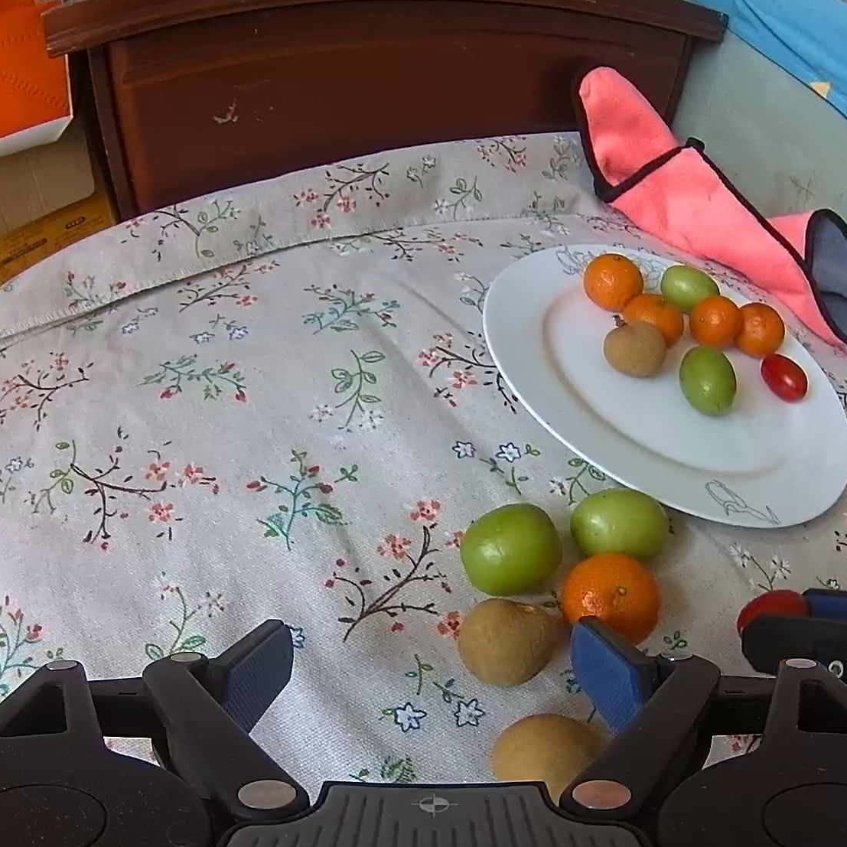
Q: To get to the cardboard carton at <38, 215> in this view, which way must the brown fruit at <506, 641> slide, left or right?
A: left
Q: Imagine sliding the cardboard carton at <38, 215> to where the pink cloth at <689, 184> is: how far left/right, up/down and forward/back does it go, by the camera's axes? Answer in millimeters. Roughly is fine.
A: 509 to the right, 10 up, 21 forward
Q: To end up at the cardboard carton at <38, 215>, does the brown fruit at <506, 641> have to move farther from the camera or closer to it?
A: farther
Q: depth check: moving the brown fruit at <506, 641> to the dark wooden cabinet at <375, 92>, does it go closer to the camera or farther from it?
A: farther
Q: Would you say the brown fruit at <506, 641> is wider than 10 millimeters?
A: yes
